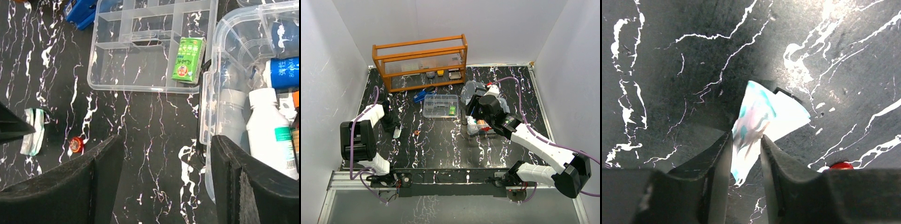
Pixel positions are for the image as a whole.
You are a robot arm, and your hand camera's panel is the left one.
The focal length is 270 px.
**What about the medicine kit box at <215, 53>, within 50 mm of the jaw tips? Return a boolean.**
false

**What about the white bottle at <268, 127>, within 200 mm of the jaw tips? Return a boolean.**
true

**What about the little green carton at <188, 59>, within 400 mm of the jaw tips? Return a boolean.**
true

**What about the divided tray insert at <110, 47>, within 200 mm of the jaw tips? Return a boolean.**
false

